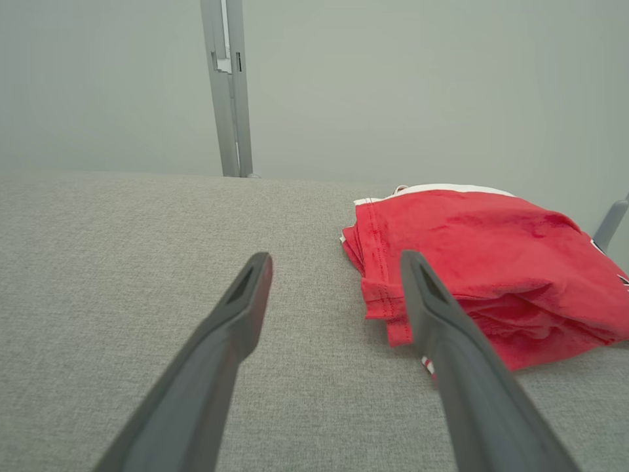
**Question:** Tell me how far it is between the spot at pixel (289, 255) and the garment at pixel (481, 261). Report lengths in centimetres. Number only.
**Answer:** 15.9

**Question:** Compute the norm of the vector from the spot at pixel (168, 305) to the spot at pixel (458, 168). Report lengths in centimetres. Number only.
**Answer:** 68.2

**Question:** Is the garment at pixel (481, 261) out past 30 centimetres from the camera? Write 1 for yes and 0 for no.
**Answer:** 0

